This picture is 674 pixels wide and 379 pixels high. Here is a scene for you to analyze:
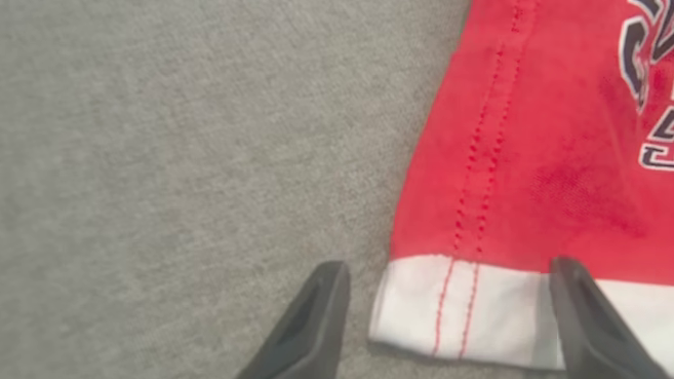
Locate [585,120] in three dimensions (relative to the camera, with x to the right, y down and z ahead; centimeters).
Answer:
(5.8, -1.7, 11.1)

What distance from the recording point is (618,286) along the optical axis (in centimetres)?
10.6

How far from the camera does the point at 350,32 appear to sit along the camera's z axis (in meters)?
0.154

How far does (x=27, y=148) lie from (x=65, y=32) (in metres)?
0.037

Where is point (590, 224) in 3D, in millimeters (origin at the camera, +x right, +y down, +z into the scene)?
(60, 8, 110)

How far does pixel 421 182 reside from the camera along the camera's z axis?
11.4cm

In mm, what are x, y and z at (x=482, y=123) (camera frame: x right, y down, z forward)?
(34, -16, 117)

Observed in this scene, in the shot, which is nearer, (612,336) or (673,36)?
(612,336)

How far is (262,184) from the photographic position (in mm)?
119

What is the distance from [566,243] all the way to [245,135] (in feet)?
0.260

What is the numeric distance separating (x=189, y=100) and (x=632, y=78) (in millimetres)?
110

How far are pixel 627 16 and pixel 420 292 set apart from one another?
9.1 cm

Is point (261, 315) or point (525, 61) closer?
point (261, 315)

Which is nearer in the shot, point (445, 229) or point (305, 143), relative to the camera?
point (445, 229)

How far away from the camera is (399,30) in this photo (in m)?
0.157

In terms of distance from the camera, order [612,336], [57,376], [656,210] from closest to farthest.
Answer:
[612,336], [57,376], [656,210]

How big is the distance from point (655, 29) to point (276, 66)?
10.1 cm

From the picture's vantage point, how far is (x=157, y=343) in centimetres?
9.7

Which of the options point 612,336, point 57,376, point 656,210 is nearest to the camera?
point 612,336

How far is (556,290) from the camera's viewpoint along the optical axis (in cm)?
9.0

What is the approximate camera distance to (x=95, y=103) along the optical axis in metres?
0.129

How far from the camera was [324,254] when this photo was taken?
0.361 ft
